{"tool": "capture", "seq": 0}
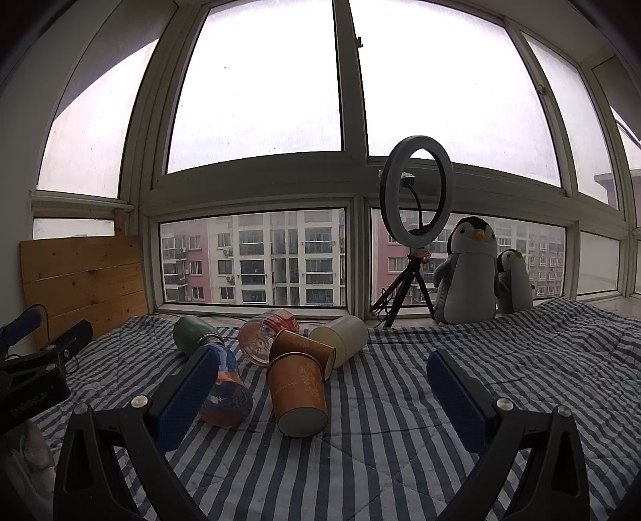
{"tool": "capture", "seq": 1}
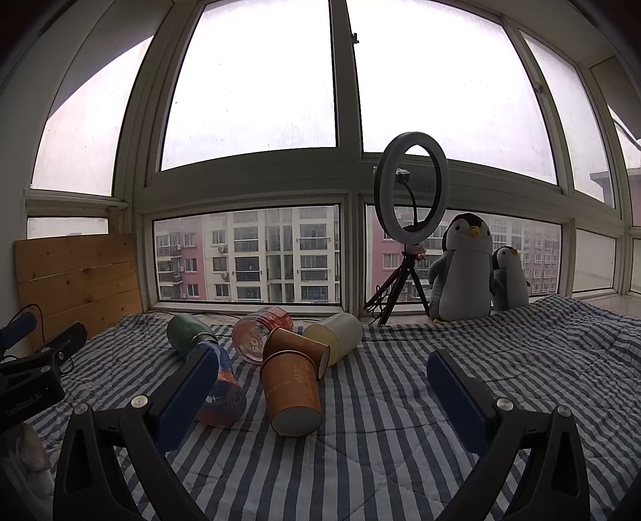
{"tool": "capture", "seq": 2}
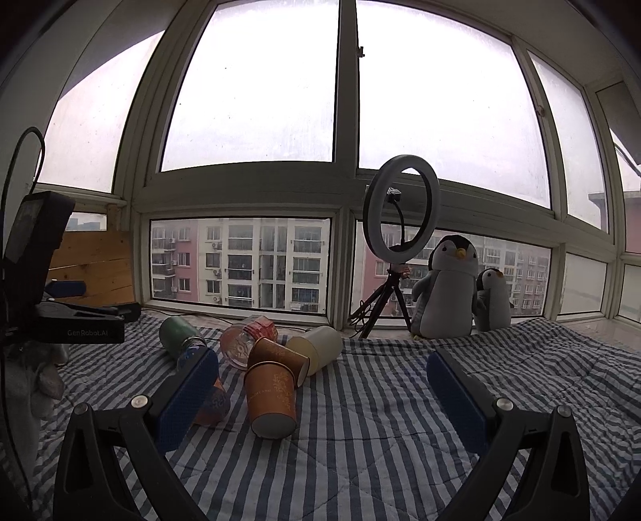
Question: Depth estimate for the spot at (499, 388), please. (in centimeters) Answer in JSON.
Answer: {"answer_cm": 34}

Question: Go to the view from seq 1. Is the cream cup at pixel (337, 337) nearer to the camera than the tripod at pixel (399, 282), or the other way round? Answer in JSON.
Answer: {"answer": "cream cup"}

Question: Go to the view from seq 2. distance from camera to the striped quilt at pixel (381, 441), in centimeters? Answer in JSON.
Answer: {"answer_cm": 25}

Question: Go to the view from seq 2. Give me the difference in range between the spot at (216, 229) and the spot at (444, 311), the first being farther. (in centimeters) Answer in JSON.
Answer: {"answer_cm": 13}

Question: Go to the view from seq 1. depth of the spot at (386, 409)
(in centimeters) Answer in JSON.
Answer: {"answer_cm": 27}

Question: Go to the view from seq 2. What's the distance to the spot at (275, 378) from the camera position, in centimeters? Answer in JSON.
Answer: {"answer_cm": 29}

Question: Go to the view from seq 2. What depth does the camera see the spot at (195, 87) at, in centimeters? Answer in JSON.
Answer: {"answer_cm": 62}

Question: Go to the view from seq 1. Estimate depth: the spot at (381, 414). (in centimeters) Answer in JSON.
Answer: {"answer_cm": 26}

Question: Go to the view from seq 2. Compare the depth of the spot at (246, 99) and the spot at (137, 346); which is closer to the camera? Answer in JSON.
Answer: {"answer": "spot at (137, 346)"}

